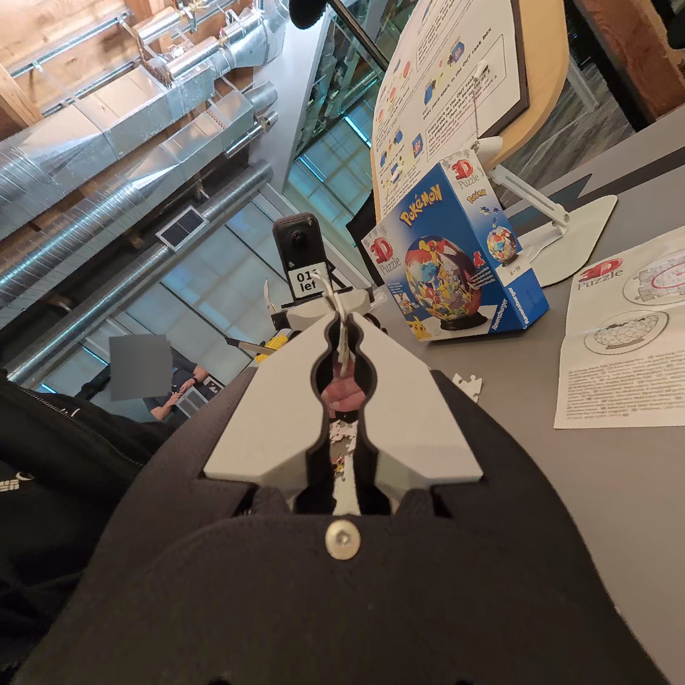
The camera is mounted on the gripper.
what depth is the spot at pixel <577, 240> at
Round it. Don't use digits.
thirty-six centimetres
Along the camera's depth axis, how much farther is the spot at pixel <517, 167> than the spot at pixel <281, 446>? Round it. Don't use digits.
three hundred seventeen centimetres
In this image, is the spot at pixel <536, 243> over 20 centimetres away from the camera?
yes
